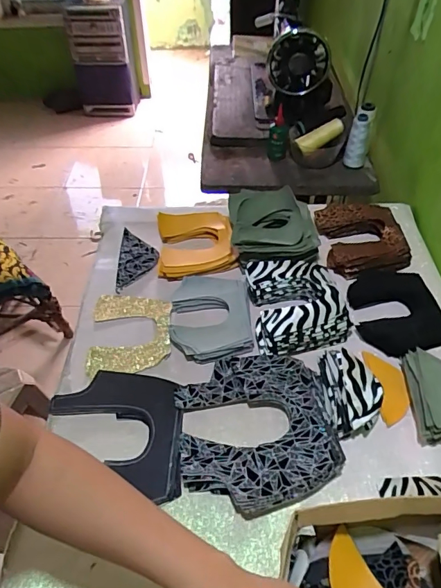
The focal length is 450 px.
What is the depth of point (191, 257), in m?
0.803
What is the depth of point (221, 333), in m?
0.692
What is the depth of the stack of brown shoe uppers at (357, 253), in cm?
81.9
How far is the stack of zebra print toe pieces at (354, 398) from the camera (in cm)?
59.7
